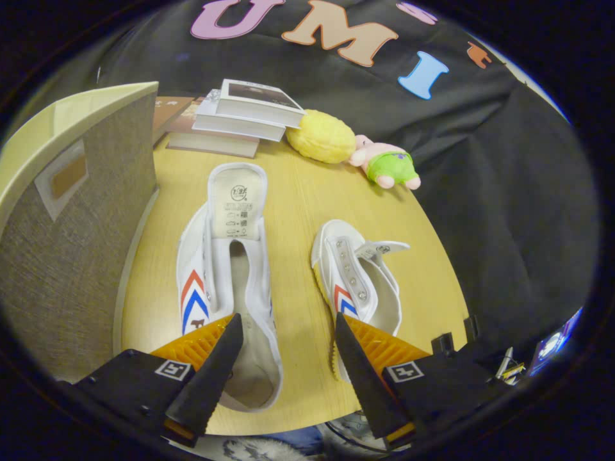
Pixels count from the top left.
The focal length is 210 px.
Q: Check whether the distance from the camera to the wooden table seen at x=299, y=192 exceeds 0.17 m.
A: yes
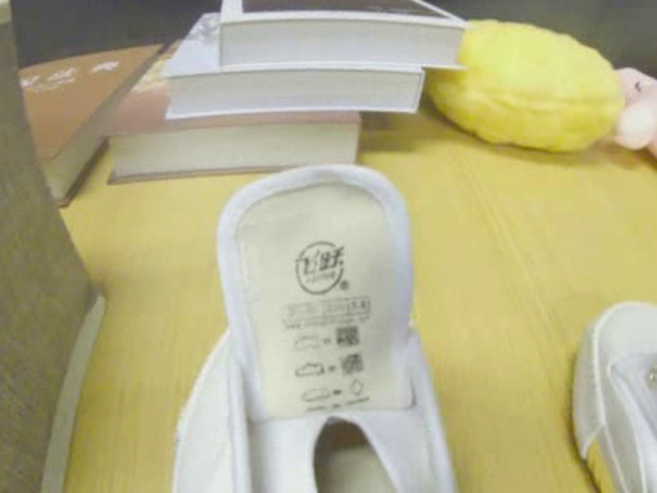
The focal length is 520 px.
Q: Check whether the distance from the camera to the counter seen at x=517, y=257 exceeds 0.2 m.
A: yes
